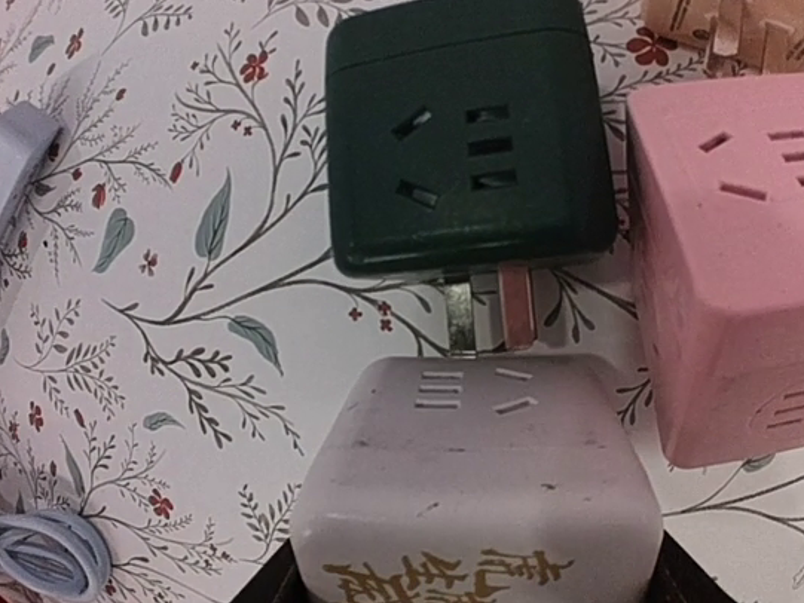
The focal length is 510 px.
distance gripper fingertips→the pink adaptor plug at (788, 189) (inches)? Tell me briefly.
Around 3.4 in to the pink adaptor plug at (788, 189).

